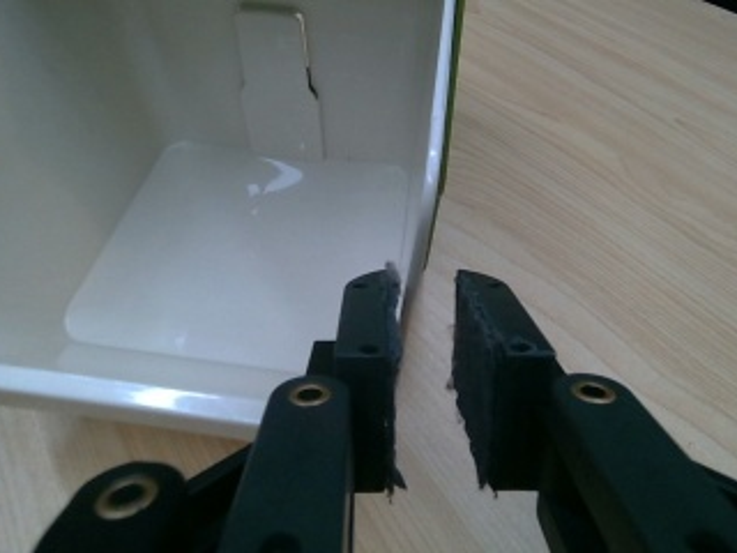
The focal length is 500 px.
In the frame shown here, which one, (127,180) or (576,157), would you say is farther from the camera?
(576,157)

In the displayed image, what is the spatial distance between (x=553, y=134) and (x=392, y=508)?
22.4cm

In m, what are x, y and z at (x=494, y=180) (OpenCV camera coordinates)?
(0.066, -0.050, 0.259)

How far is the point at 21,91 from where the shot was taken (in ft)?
0.595

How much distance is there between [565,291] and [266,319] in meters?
0.127

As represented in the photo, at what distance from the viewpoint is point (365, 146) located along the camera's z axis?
25.6 centimetres

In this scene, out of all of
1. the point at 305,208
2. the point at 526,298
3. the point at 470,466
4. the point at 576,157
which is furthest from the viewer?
the point at 576,157

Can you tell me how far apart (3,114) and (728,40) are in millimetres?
460

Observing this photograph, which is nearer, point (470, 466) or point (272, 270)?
point (470, 466)

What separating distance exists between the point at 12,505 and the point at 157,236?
115 millimetres

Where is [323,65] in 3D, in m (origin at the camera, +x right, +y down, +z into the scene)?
(-0.020, -0.096, 0.227)

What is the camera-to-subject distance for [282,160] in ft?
0.863

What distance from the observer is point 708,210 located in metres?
0.249

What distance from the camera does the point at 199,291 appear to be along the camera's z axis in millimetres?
209

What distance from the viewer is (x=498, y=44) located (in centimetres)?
35.3

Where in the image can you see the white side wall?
(436, 139)

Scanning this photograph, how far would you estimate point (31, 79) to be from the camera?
0.185 meters

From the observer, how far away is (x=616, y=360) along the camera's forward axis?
0.193 meters
